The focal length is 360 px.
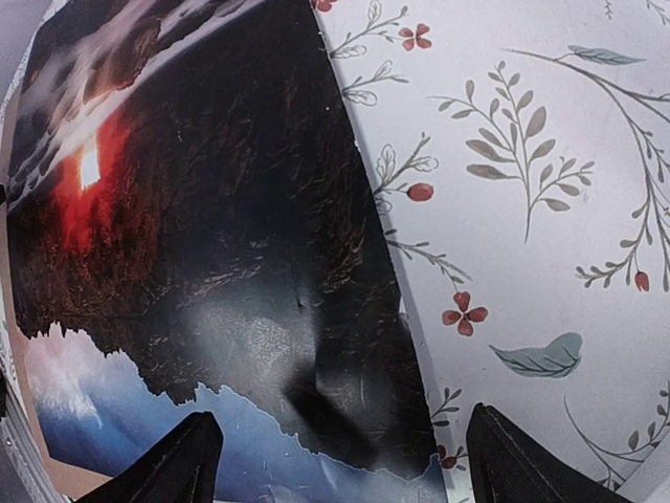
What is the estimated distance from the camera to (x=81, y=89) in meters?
0.181

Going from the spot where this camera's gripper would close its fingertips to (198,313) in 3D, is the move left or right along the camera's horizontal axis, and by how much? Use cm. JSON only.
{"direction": "left", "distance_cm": 5.5}

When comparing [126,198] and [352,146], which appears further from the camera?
[126,198]

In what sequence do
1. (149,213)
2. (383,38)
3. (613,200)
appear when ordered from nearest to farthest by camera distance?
1. (613,200)
2. (383,38)
3. (149,213)

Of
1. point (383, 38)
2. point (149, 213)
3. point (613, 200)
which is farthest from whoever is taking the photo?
point (149, 213)

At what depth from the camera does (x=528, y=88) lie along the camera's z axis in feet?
0.304

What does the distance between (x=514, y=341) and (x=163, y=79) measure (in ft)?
0.599

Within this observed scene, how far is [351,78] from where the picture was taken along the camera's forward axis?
114mm

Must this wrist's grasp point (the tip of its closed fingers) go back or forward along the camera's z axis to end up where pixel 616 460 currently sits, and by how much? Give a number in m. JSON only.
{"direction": "back", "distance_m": 0.017}

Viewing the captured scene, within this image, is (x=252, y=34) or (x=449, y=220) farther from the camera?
(x=252, y=34)

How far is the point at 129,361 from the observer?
0.147 meters

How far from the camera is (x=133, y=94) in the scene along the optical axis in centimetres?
15.5

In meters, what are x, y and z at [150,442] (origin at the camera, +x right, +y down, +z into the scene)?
(-0.092, 0.095, 0.142)

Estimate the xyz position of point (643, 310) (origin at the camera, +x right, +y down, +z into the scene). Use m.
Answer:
(0.091, 0.018, 0.078)

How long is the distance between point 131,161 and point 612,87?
201 millimetres

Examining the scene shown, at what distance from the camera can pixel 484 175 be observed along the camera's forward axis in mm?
98

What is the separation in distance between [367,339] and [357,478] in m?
0.051

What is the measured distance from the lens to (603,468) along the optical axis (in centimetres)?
7.7

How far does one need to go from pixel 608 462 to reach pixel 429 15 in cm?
16.3

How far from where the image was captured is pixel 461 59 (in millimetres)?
100

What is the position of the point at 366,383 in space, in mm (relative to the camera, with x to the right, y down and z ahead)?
(9, 42, 106)

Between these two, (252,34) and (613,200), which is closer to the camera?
(613,200)

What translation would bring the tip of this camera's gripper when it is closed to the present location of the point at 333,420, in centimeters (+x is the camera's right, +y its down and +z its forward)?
(-0.2, 0.4, 1.6)

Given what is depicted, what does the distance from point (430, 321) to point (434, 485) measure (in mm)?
57

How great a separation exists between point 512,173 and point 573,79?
0.040 meters

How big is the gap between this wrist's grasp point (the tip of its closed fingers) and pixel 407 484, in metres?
0.035

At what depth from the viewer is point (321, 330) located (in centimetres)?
11.2
